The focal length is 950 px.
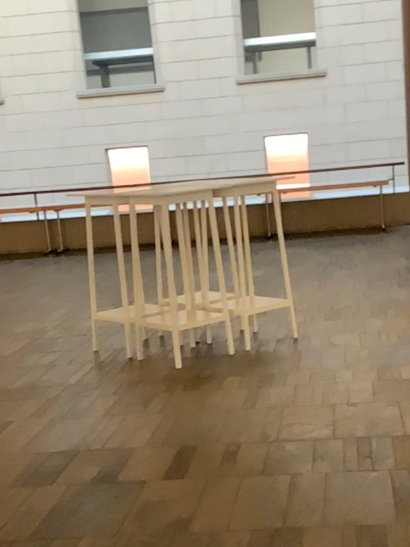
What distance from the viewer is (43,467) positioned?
4512 mm

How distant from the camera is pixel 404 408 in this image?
487 centimetres

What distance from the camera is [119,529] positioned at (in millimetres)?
3701

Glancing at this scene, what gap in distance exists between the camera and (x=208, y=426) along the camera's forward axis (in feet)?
16.1
